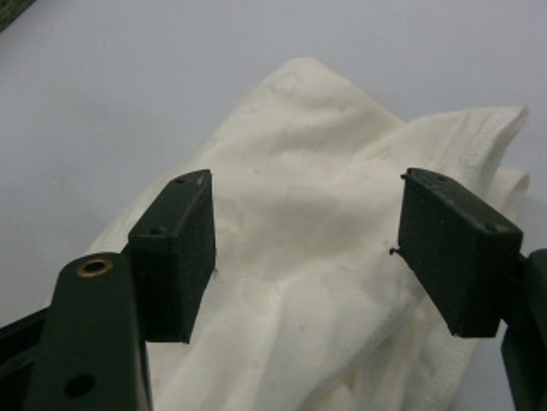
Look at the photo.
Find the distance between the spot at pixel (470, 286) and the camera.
7.6 cm

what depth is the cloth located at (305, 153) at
14.7 cm

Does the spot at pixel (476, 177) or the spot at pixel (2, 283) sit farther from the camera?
the spot at pixel (2, 283)

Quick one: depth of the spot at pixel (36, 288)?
19.5 cm

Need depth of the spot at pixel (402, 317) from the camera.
10.9 cm

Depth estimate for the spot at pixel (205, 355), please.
11.5 cm

